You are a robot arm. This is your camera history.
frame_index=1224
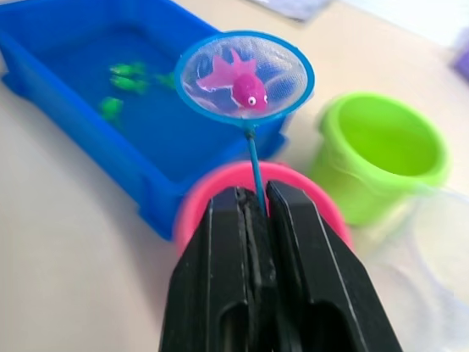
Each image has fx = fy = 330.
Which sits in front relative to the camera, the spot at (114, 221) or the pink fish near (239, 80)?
The pink fish near (239, 80).
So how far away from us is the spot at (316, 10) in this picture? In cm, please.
57.6 cm.
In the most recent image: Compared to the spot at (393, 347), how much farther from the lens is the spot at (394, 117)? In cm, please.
24.5 cm.
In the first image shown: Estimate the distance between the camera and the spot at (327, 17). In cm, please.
57.7 cm.
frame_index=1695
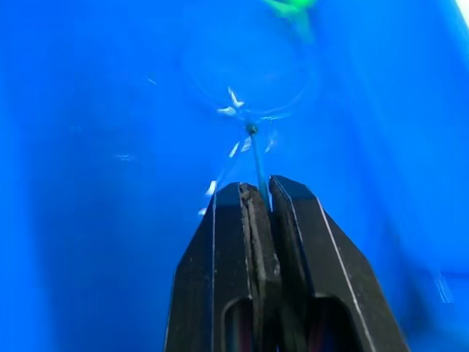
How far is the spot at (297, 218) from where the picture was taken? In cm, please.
6.9 cm.
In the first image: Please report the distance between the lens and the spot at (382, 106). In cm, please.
29.8 cm.
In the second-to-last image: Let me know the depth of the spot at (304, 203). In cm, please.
7.5 cm.
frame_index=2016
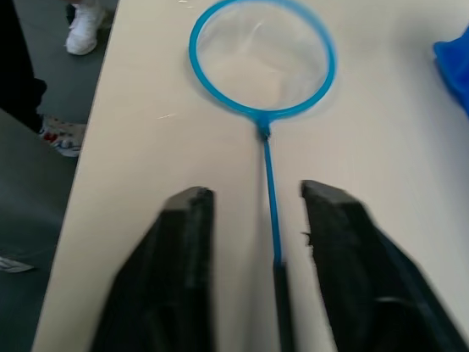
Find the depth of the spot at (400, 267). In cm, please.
6.4 cm.
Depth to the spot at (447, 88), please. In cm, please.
18.4 cm.
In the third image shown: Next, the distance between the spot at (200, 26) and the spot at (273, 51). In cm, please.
4.0 cm.
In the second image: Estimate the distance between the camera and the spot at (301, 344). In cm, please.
6.1 cm.
